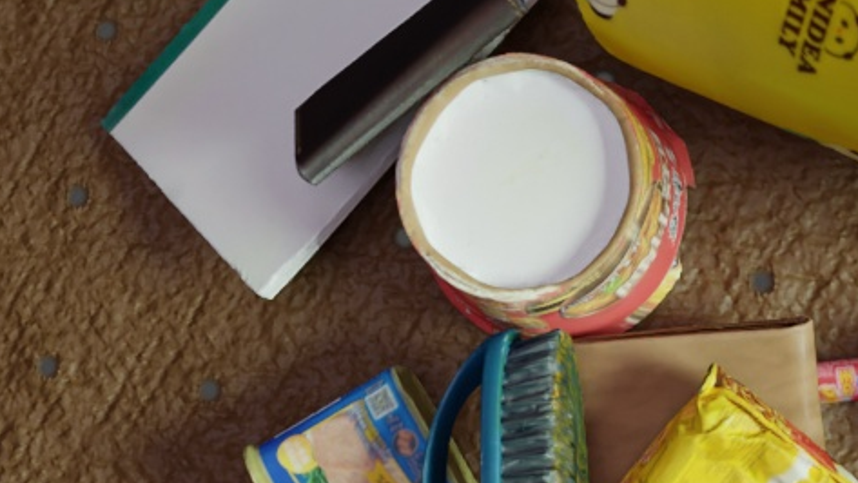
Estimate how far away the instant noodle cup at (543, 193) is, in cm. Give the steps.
Edges: (395, 178), (694, 178)
True size ≈ 13.7 cm
Size in pixels = 694 − 395 = 299 px
Focal length ≈ 1660 px
Distance = focal length × true size / size in pixels = 1660 × 13.7 / 299 = 76.1 cm
